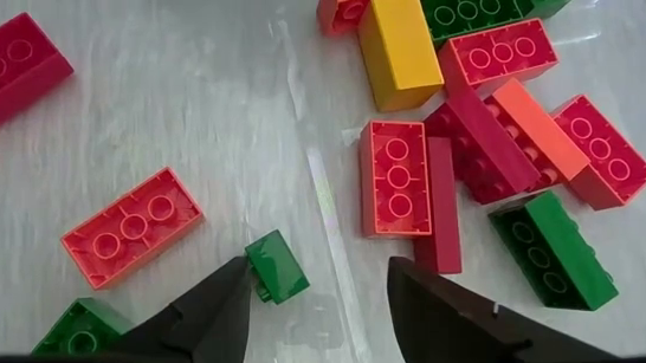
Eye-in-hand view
Query: If someone wrote a minus sign in front of their answer for the length of the small square green brick @ 276,266 minus the length of the long orange brick @ 133,225, did they err?
Result: no
Query: Which would take fewer copies to span the length of a table: the long orange brick @ 133,225 or the small square green brick @ 276,266?
Result: the long orange brick
Query: If the frame were rotated by one half-turn, where would the long orange brick @ 133,225 sit relative to the small square green brick @ 276,266, left or right?
Result: right
Query: Pushing the long orange brick @ 133,225 leftward: does that bring it nearer the image centre?
Result: no
